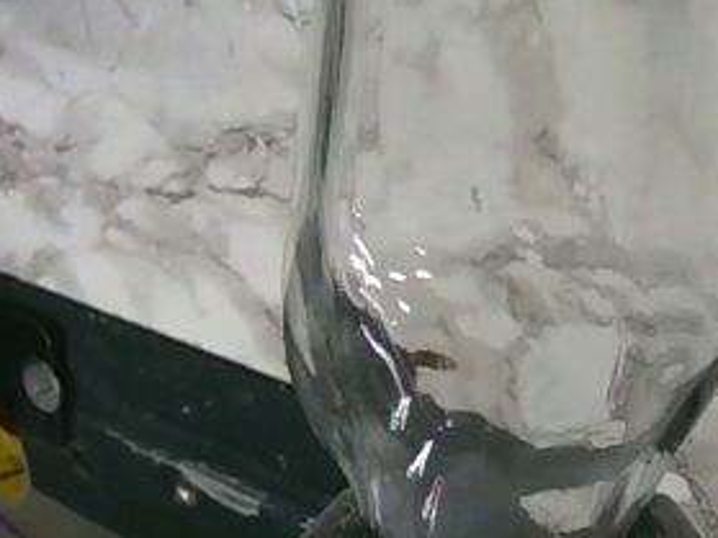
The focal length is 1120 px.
Say the depth of the spot at (165,449). Answer in inches.
Approx. 21.4 inches.

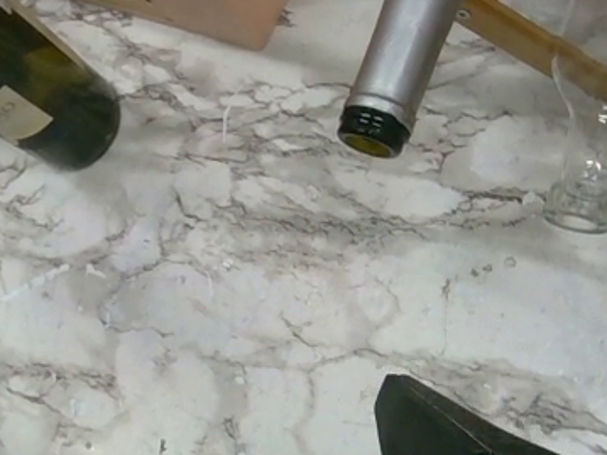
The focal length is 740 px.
Say the depth of the spot at (110,428). Answer in inches.
Approx. 17.8 inches.

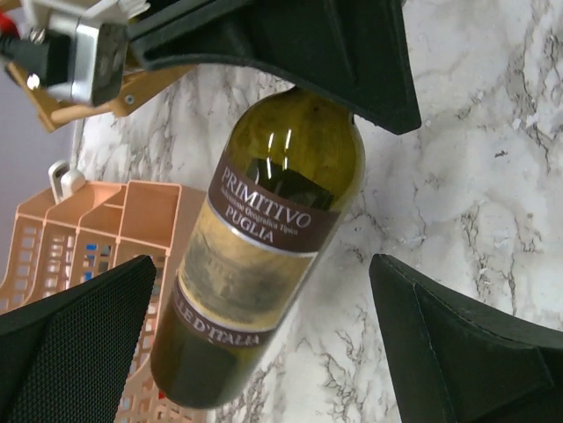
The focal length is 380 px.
Say the depth of the spot at (216,69). Answer in inches.
Approx. 19.1 inches.

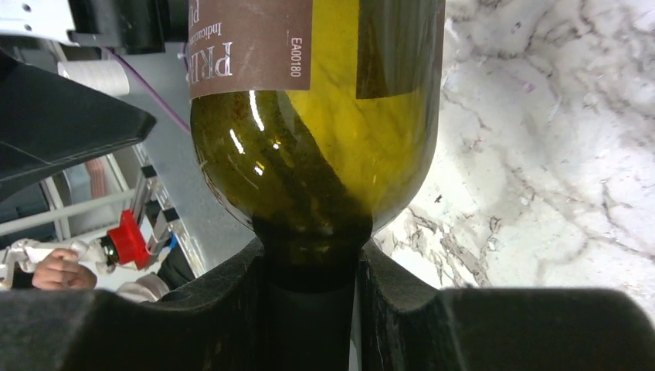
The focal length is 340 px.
Say the depth of the spot at (505,155). Answer in inches.
Approx. 9.1 inches.

